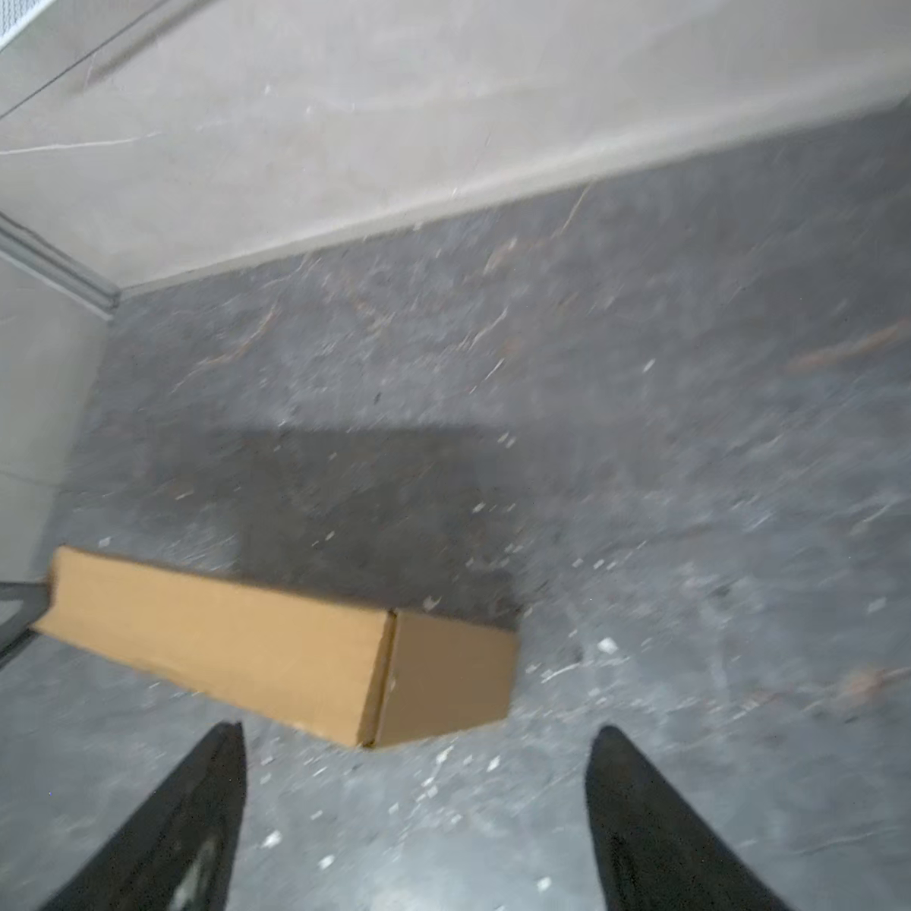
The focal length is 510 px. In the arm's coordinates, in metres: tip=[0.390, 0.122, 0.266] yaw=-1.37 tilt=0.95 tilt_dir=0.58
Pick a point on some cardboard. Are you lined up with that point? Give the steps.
Cardboard: at (359, 675)
Spot straight below the gripper: (620, 707)
Error right in the picture ≈ -0.077 m
Error up in the picture ≈ 0.014 m
Picture right, in the arm's axes = (cos(yaw), sin(yaw)) = (cos(-1.37), sin(-1.37)) = (0.199, -0.980)
Picture up, in the arm's axes = (-sin(yaw), cos(yaw)) = (0.980, 0.199)
Move = error right * picture right + error up * picture up = -0.077 * (0.199, -0.980) + 0.014 * (0.980, 0.199) = (-0.002, 0.078) m
New position = tip + move = (0.390, 0.122) + (-0.002, 0.078) = (0.388, 0.200) m
Distance to move = sqrt((-0.002)^2 + 0.078^2) = 0.078 m
Lined up (within 0.02 m)? 0.078 >= 0.02, so no
